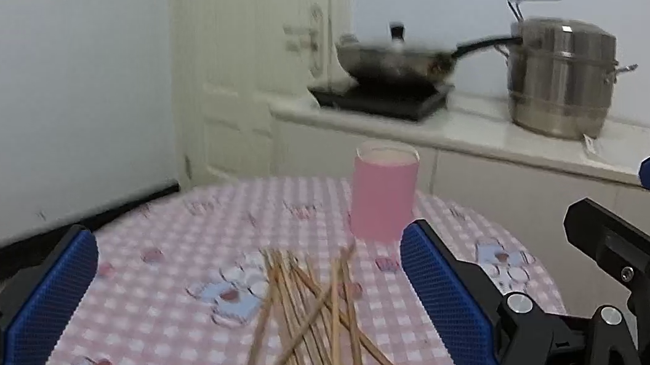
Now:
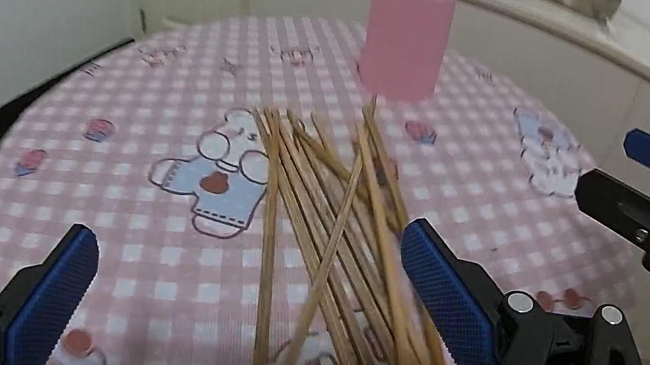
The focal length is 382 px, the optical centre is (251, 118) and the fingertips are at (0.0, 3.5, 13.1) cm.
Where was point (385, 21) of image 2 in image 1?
[364, 185]
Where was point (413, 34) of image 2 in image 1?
[382, 194]
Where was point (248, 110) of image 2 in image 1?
[260, 250]
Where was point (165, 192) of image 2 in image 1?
[196, 299]
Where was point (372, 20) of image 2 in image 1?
[355, 184]
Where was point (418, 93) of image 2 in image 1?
[391, 236]
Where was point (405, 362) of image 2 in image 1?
out of view
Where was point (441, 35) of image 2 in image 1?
[408, 190]
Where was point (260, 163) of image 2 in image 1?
[263, 285]
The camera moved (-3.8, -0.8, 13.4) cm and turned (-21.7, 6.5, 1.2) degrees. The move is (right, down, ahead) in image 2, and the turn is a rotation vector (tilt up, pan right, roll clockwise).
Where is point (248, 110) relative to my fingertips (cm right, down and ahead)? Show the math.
In image 1: (260, 250)
Lens distortion: small
Corrected for the turn = (260, 250) rotated by (21.7, -6.5, -1.2) degrees = (218, 101)
Shift in x = 218 - 248 = -30 px
Pixels from centre = 218 - 251 = -33 px
Depth = (focal length * move right - pixels from centre * move ahead) / shift = (382 * (-3.8) - (-33) * 13.4) / (-30) = (-1451.6 - (-442.2)) / (-30) = -1009.4 / (-30) = 33.6 cm
Right of the camera = (x - centre x) * depth / focal length = (248 - 251) * 33.6 / 382 = -0.3 cm
Down from the camera = (y - centre y) * depth / focal length = (110 - 118) * 33.6 / 382 = -0.7 cm
Offset = (right, down, depth) - fingertips = (-0.3, -0.7, 33.6) - (0.0, 3.5, 13.1) = (-0.3, -4.2, 20.5) cm
Between the fingers? no
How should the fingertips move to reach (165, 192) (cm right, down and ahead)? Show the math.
In image 1: (196, 299)
Lens distortion: too large to triangulate
Depth ≈ 25.0 cm
Right of the camera ≈ -5.8 cm
Down from the camera ≈ 5.0 cm
Offset = (right, down, depth) - fingertips = (-5.8, 5.0, 25.0) - (0.0, 3.5, 13.1) = (-5.8, 1.5, 11.9) cm
Between the fingers? no
